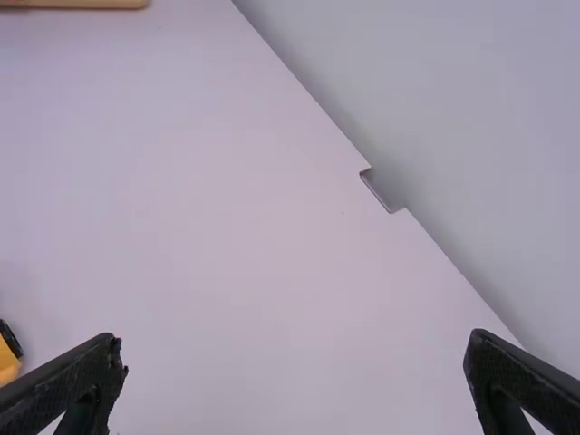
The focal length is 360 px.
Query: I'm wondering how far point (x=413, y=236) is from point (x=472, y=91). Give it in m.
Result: Approximately 0.17 m
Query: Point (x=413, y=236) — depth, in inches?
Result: Approximately 16 in
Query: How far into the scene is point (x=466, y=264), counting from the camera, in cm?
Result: Approximately 43 cm
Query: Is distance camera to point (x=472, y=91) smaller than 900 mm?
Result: Yes
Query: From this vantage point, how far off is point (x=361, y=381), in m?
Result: Approximately 0.30 m
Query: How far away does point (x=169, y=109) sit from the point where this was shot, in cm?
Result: Approximately 39 cm
